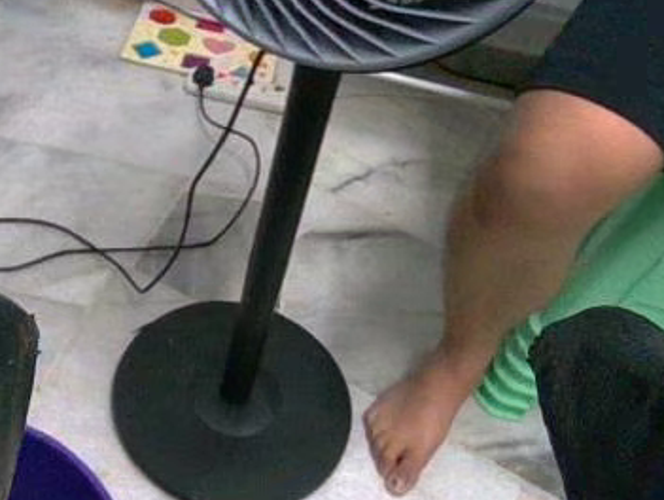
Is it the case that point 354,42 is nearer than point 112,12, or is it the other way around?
point 354,42

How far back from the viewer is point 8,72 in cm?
124.3

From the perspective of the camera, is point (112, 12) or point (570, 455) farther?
point (112, 12)

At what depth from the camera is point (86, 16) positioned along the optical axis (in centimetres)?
138.6

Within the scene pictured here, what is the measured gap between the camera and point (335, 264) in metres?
1.129

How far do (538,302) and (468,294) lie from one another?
66 millimetres

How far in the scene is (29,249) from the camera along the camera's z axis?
1.014 metres

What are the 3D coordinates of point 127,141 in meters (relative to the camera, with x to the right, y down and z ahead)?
(-0.320, -0.170, 1.199)

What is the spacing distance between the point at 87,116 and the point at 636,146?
87.4 cm

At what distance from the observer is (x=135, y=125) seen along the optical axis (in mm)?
1226

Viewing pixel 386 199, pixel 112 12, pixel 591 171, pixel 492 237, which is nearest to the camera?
pixel 591 171

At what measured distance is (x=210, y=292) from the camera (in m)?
1.037

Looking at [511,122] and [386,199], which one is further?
[386,199]

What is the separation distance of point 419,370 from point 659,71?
474mm

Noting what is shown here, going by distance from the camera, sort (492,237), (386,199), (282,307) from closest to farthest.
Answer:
1. (492,237)
2. (282,307)
3. (386,199)

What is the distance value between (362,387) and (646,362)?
924mm

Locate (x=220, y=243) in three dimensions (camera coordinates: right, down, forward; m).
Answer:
(-0.159, -0.008, 1.101)

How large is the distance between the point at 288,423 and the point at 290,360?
0.088 meters

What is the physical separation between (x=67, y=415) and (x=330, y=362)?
0.330m

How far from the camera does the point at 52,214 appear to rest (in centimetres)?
106.4

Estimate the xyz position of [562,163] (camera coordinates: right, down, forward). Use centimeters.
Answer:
(16.8, -6.2, 60.6)

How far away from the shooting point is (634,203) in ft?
2.636

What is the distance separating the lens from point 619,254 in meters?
0.828
